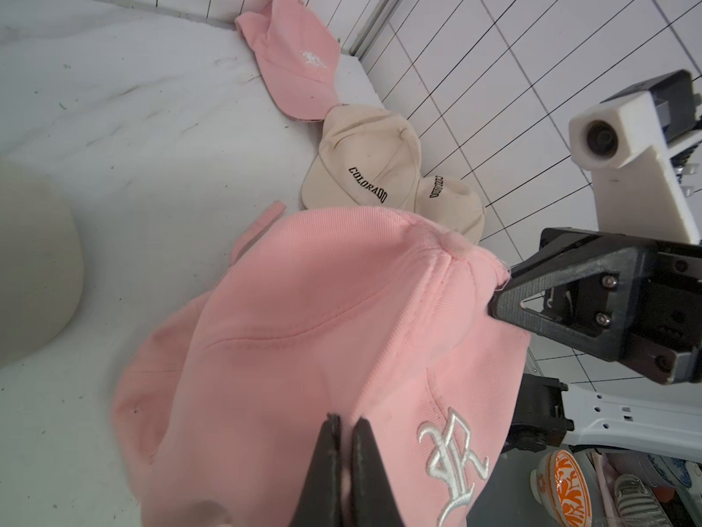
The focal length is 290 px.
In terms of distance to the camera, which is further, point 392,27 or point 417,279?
point 392,27

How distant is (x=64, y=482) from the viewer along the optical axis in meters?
0.22

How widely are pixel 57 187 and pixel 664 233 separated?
47.3 cm

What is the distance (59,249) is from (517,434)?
1.804 ft

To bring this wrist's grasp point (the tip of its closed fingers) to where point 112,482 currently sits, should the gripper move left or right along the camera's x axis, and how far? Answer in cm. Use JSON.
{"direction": "left", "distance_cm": 18.9}

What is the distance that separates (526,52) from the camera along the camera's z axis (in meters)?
0.55

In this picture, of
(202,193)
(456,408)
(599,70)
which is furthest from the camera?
(599,70)

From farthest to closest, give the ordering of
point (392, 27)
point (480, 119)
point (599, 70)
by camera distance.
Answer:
point (392, 27) > point (480, 119) > point (599, 70)

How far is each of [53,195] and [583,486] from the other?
0.83 metres

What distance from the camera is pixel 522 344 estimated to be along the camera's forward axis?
0.609 feet

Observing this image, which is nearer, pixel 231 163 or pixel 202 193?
pixel 202 193

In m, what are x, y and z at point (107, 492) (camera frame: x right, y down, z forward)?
(-0.193, 0.169, 0.227)

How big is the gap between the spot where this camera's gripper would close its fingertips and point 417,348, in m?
0.04

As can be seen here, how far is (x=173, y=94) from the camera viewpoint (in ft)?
1.26

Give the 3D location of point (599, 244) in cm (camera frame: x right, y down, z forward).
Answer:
(14.4, -1.0, 17.5)

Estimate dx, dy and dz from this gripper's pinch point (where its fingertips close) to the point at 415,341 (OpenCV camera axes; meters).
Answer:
(0.025, -0.025, 0.008)

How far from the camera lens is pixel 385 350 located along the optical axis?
0.10 meters

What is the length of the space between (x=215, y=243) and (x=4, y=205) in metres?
0.17

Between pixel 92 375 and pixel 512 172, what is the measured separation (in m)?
0.71

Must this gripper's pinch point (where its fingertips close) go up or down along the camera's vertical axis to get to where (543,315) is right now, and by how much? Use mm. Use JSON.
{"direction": "up", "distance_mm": 21}

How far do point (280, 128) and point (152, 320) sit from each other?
342 mm

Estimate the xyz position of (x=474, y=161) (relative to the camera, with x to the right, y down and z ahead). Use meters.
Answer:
(0.269, -0.210, 0.657)

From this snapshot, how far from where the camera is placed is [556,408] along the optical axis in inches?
15.71

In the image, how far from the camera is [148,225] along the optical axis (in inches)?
12.23

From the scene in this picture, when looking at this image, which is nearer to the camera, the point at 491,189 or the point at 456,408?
the point at 456,408

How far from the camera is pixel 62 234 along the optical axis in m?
0.25

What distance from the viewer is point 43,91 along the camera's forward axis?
11.53 inches
